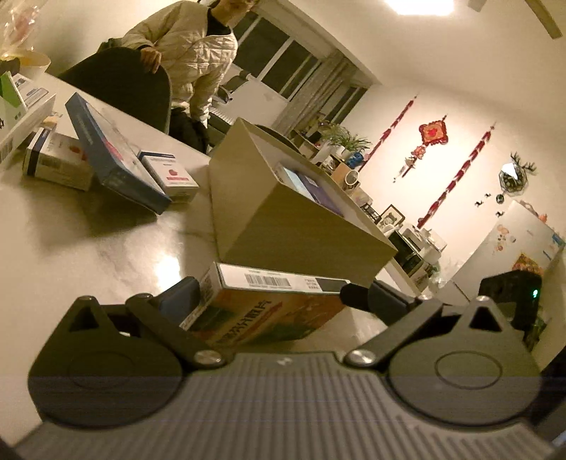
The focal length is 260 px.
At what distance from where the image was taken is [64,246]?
0.507 feet

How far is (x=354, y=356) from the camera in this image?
0.198 feet

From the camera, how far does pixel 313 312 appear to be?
0.19 m

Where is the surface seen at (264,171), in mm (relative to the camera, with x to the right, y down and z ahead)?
(-23, -51, 275)

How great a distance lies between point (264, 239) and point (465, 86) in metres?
3.38

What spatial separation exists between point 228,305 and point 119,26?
146.5 centimetres

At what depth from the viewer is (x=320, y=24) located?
9.851 ft

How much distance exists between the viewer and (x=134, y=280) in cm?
18.8

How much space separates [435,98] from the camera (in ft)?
9.02

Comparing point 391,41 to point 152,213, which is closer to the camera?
point 152,213

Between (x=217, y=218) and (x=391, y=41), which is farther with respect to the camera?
(x=391, y=41)

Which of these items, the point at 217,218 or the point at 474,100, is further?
the point at 474,100

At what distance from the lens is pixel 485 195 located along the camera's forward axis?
1.91 meters

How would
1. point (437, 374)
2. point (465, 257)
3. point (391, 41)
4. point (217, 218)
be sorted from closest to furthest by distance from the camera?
point (437, 374) < point (217, 218) < point (465, 257) < point (391, 41)

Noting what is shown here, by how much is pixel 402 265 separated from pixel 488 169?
1.29 metres

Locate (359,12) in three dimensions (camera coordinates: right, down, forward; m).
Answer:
(0.973, -2.735, 2.575)

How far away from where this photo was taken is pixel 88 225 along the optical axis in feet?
0.62

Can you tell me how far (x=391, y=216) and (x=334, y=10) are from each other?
2.96 meters

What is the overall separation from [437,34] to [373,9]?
2.959ft

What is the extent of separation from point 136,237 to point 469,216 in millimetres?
2569

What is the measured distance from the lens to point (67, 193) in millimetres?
193

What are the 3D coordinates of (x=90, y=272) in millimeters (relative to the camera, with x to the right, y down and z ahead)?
(-151, 41, 159)

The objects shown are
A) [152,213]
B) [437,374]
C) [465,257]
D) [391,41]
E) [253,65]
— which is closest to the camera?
[437,374]
